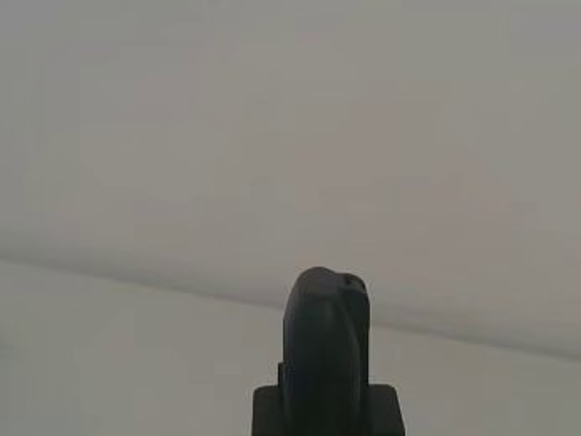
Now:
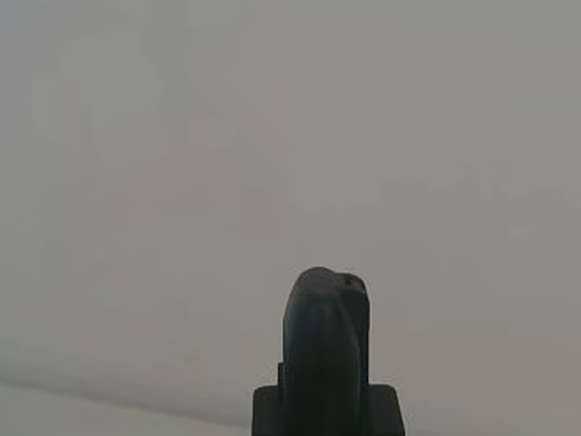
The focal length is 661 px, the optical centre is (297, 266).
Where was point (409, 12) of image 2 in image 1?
out of view
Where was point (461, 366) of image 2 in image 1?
[437, 234]
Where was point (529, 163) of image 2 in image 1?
[523, 9]
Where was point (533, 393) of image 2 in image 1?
[509, 262]
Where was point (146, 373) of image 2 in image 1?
[110, 241]
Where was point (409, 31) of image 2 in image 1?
out of view
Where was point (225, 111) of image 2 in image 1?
out of view
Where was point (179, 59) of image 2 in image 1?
out of view
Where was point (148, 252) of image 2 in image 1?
[111, 108]
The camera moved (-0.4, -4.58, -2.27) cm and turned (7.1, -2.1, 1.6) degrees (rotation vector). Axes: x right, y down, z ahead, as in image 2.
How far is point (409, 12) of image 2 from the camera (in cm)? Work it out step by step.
Same point in image 1: out of view, so can't triangulate
Estimated depth ~ 45.5 cm
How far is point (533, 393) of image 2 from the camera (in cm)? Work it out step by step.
Same point in image 1: (509, 262)
Lens distortion: small
Corrected for the turn = (509, 262) rotated by (-7.1, 2.1, -1.6) degrees = (539, 338)
Parallax in y = 338 - 393 = -55 px
Pixels from centre = 338 - 266 = 72 px
Depth = (focal length * move down - pixels from centre * move ahead) / parallax = (661 * (-4.58) - 72 * (-2.27)) / (-55) = (-3027.38 - (-163.44)) / (-55) = -2863.94 / (-55) = 52.1 cm
